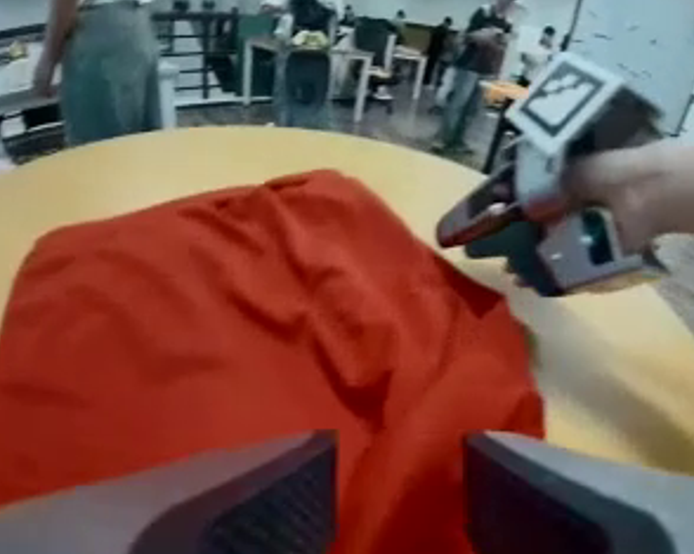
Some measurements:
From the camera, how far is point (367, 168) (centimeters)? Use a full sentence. The range from the camera to point (367, 168) is 55.1 centimeters.
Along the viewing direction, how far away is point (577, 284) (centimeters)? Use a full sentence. Point (577, 284) sits 18.8 centimeters from the camera.
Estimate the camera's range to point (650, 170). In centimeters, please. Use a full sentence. Relative to the camera, point (650, 170) sits at a depth of 15.5 centimeters.
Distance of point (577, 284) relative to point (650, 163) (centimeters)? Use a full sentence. The distance separating point (650, 163) and point (577, 284) is roughly 8.6 centimeters.
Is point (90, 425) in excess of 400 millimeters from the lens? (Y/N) N.
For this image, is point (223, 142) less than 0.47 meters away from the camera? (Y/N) N.
